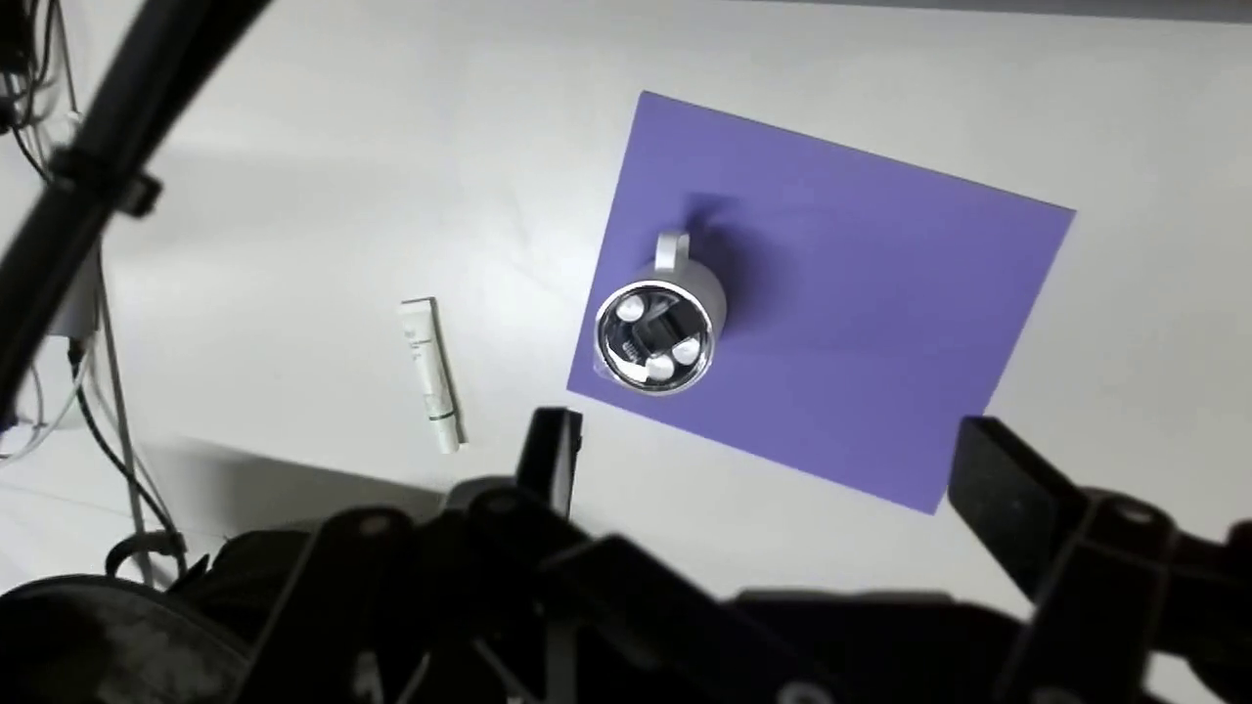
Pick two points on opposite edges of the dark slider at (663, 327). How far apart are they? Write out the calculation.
Actual span ≈ 4.9 cm
Endpoints: (638, 342), (696, 308)
Apparent span = √((696 − 638)² + (342 − 308)²) = 67 px
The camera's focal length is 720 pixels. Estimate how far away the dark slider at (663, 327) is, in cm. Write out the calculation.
Distance = focal length × actual span ÷ apparent span = 720 × 4.9 ÷ 67 = 52.7 cm
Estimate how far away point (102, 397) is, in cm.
76.0
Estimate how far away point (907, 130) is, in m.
0.517
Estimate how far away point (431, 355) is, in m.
0.647
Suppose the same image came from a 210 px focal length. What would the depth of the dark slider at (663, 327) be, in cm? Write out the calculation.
Distance = focal length × actual span ÷ apparent span = 210 × 4.9 ÷ 67 = 15.4 cm
